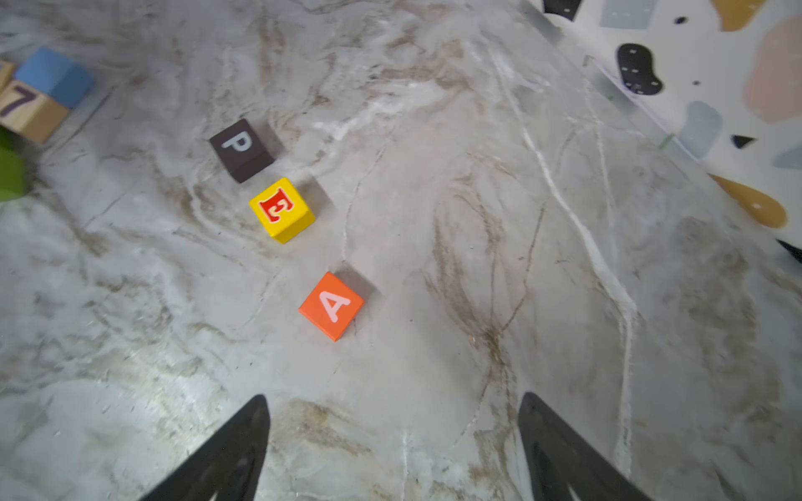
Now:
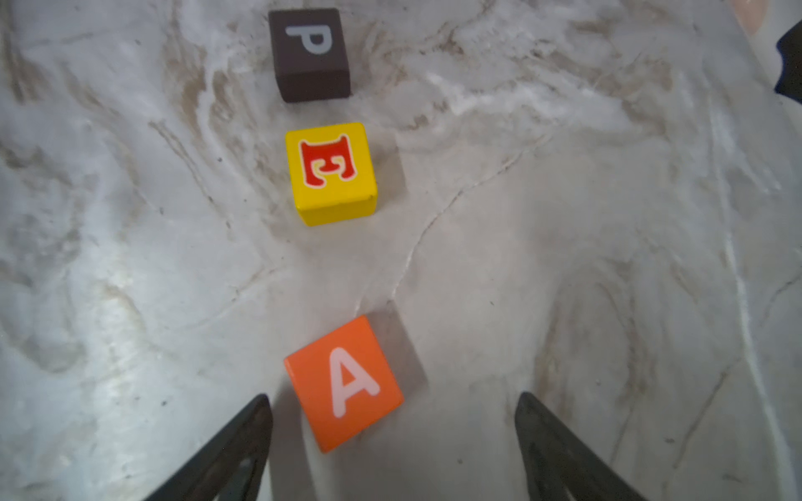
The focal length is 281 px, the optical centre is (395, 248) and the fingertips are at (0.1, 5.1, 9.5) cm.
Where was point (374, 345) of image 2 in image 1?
[340, 283]
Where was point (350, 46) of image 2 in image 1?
[261, 131]
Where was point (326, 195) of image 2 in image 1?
[284, 223]
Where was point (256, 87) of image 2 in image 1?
[219, 183]
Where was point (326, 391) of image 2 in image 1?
[324, 313]
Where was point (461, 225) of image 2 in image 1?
[366, 201]
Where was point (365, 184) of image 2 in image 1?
[301, 207]
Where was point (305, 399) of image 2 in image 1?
[316, 322]
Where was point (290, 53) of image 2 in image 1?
[230, 157]
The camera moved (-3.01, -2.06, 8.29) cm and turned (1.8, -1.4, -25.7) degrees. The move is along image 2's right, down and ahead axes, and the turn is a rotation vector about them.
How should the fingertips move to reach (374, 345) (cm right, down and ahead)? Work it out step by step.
Match in image 1: (340, 283)
Lens distortion: small
Corrected for the turn = (340, 283) rotated by (-1.8, 1.4, 25.7) degrees = (335, 266)
Disparity in y = 266 - 345 = -79 px
Pixels from centre = 266 - 248 = 18 px
Depth = (focal length × move down - pixels from centre × move ahead) / disparity = (281 × (-2.06) - 18 × 8.29) / (-79) = (-578.86 - 149.22) / (-79) = -728.08 / (-79) = 9.2 cm
Right of the camera ≈ -0.7 cm
Down from the camera ≈ 3.0 cm
Offset = (right, down, depth) - fingertips = (-0.7, 3.0, 9.2) - (0.1, 5.1, 9.5) = (-0.8, -2.1, -0.3) cm
Would the fingertips close on that exact spot? no
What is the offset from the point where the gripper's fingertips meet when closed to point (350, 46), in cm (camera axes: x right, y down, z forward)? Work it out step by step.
Match in image 1: (261, 131)
Lens distortion: small
Corrected for the turn = (261, 131) rotated by (-1.8, 1.4, 25.7) degrees = (331, 98)
Disparity in y = 98 - 46 = 52 px
Pixels from centre = 98 - 248 = -150 px
Depth = (focal length × move down - pixels from centre × move ahead) / disparity = (281 × (-2.06) - (-150) × 8.29) / 52 = (-578.86 - (-1243.5)) / 52 = 664.64 / 52 = 12.8 cm
Right of the camera ≈ -2.0 cm
Down from the camera ≈ -8.6 cm
Offset = (right, down, depth) - fingertips = (-2.0, -8.6, 12.8) - (0.1, 5.1, 9.5) = (-2.1, -13.7, 3.3) cm
Would the fingertips close on that exact spot? no
